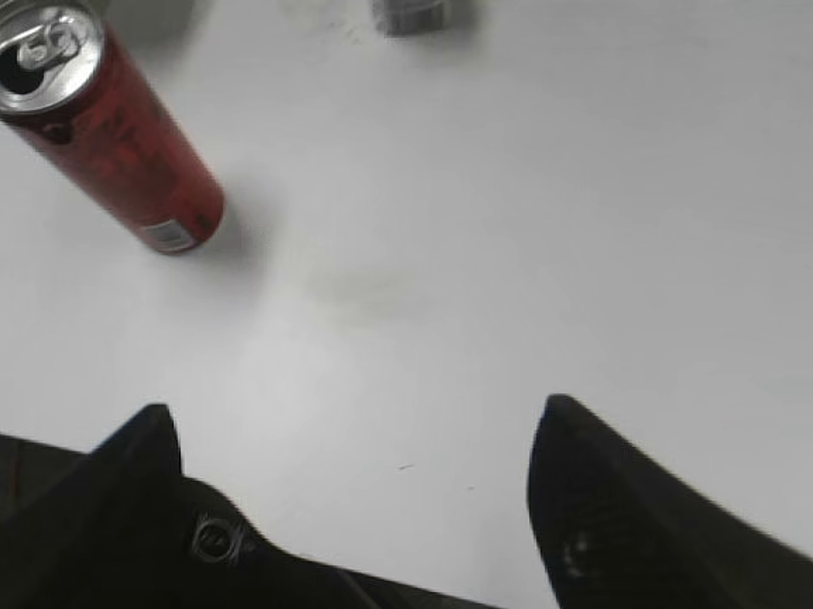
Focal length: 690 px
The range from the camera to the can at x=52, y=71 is 10 in.
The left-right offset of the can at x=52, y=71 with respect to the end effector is 4 in to the left.
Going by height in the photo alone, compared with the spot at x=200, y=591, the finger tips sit higher.
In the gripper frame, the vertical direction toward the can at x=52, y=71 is up.
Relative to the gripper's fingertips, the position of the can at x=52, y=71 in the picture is higher.
